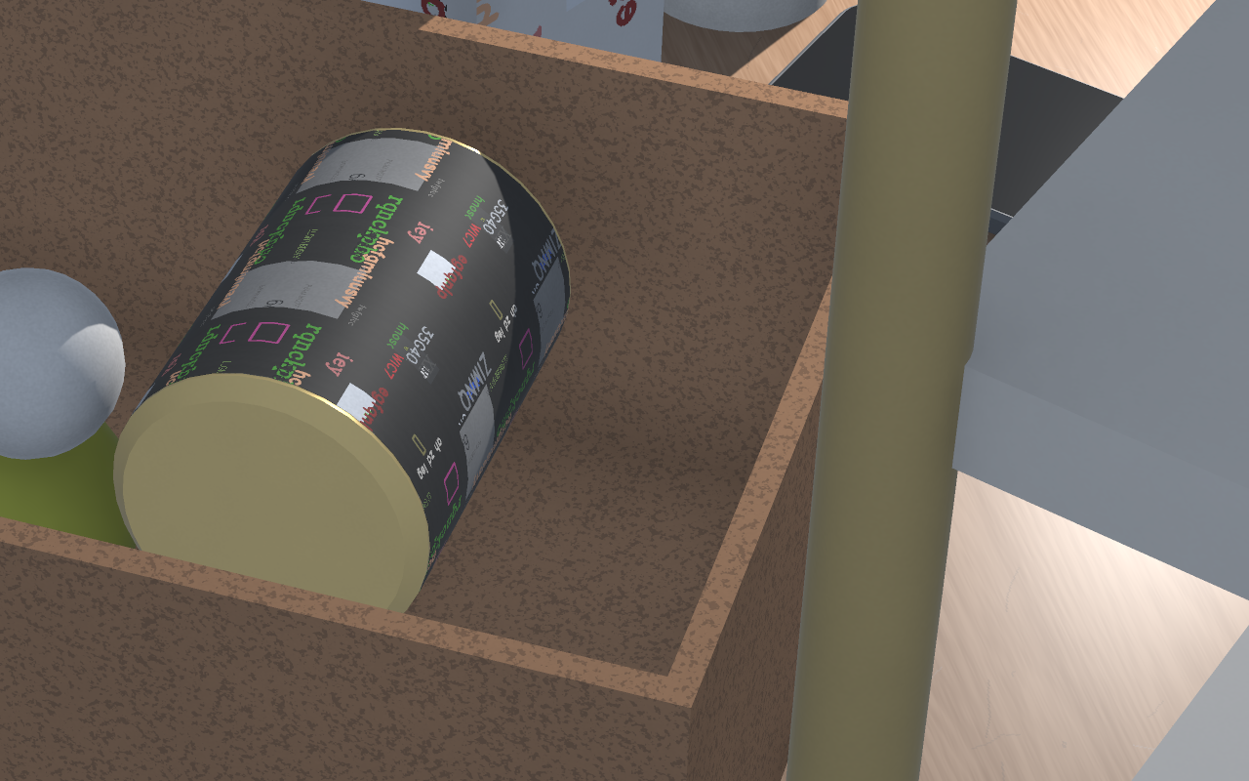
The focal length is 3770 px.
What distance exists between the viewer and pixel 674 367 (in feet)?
3.09

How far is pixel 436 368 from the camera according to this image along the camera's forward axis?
0.83m

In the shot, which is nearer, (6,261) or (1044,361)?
(1044,361)

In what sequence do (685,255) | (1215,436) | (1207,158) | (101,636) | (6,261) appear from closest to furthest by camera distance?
(1215,436), (1207,158), (101,636), (685,255), (6,261)

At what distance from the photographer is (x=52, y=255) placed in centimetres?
98.0

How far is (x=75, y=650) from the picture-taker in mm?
775

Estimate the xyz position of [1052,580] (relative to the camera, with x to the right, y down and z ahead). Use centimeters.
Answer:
(10.6, 4.7, 93.5)

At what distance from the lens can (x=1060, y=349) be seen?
447mm

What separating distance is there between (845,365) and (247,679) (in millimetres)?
344

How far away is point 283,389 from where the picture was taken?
80.4 cm

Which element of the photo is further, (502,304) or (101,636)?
(502,304)

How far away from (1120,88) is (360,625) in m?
0.42

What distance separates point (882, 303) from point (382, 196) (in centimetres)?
43.7

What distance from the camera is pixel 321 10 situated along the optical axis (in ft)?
2.96

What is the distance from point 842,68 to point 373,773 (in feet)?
1.21

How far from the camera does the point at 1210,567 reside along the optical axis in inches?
17.32

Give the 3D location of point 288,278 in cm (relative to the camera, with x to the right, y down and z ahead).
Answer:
(-7.5, -2.5, 83.6)
